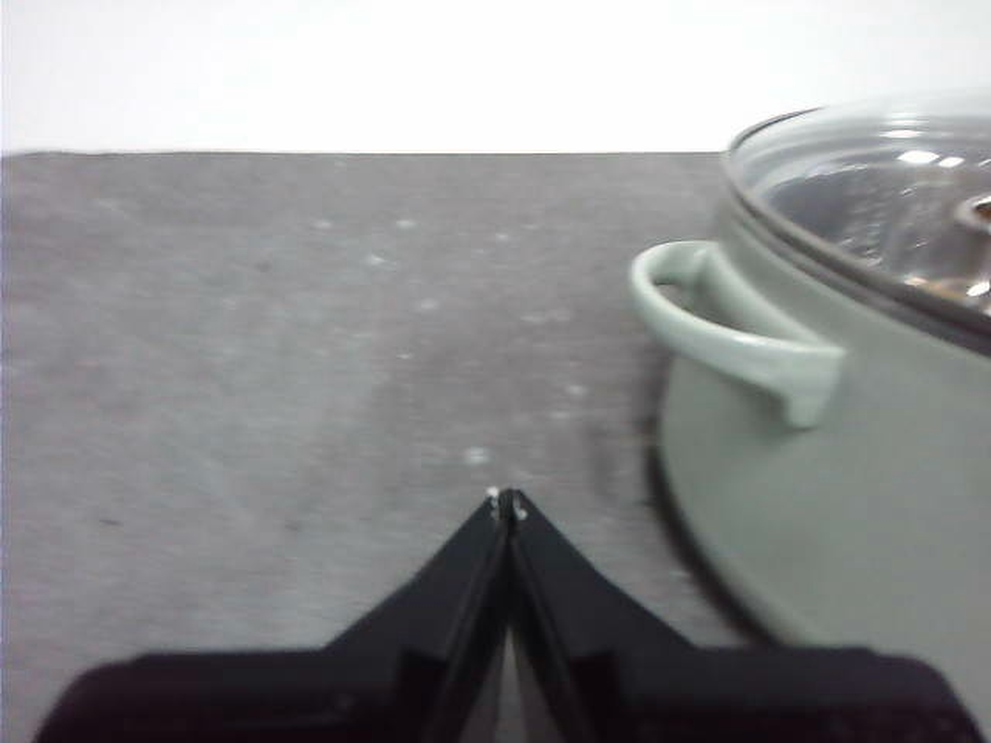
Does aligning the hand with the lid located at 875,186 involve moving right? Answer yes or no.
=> Yes.
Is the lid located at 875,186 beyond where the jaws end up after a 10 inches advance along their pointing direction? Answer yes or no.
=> No.
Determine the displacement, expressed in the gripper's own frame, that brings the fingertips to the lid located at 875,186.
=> 6.3 inches right, 1.6 inches up, 8.0 inches forward.
